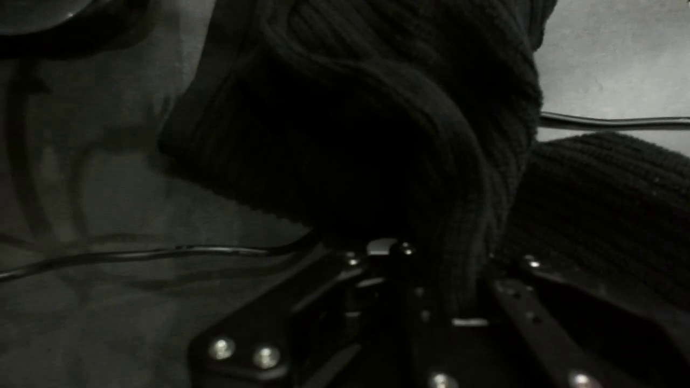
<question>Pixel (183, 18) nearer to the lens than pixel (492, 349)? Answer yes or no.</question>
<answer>no</answer>
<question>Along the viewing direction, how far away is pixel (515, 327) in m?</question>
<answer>about 0.086 m</answer>
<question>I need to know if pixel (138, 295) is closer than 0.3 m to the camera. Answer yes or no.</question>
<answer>yes</answer>
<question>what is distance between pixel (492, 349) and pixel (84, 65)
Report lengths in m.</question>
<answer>about 0.245 m</answer>
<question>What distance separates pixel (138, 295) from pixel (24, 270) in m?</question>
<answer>about 0.062 m</answer>
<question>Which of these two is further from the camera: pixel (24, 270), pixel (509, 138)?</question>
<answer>pixel (24, 270)</answer>
